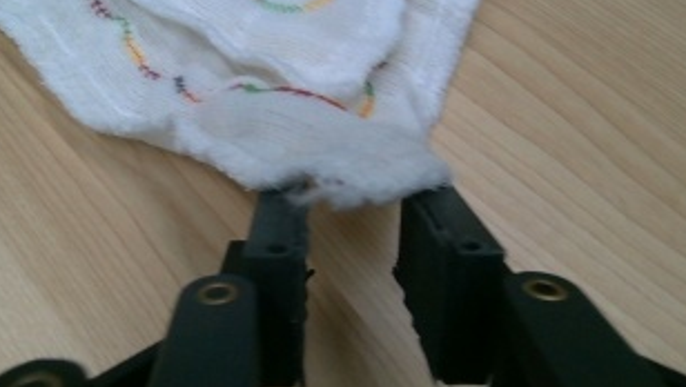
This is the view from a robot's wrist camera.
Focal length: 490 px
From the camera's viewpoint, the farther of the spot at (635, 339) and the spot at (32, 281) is the spot at (635, 339).
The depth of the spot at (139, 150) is 0.129 meters.
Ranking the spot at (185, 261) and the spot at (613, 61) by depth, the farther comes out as the spot at (613, 61).
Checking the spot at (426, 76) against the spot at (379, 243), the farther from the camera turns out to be the spot at (426, 76).
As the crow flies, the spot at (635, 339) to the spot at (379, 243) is 0.075 meters.
